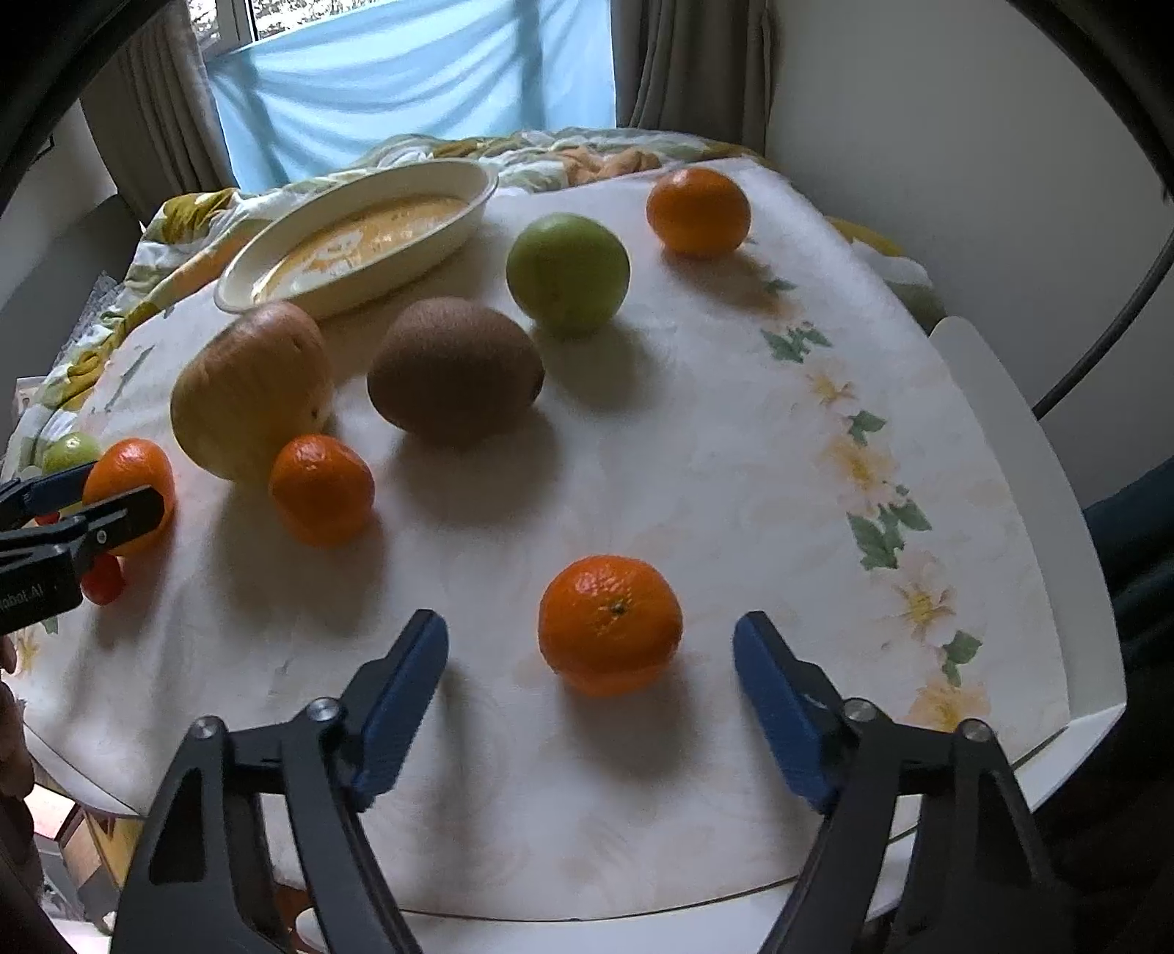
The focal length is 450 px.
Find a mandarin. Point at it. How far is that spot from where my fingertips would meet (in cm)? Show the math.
Where the fingertips would meet: at (591, 625), depth ≈ 12.9 cm
Mandarin: at (610, 624), depth ≈ 9.9 cm
Forward = object depth - fingertip depth = 9.9 - 12.9 = -3.0 cm
Right of the fingertips ≈ 0.4 cm
Down from the fingertips ≈ -0.9 cm
Straight-line distance = √(forward² + right² + down²) = √((-3.0)² + 0.4² + (-0.9)²) = 3.2 cm
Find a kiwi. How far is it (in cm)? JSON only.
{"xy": [456, 371], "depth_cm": 13.6}
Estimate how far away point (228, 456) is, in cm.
12.0
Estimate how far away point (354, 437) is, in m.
0.16
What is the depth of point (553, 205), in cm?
26.5
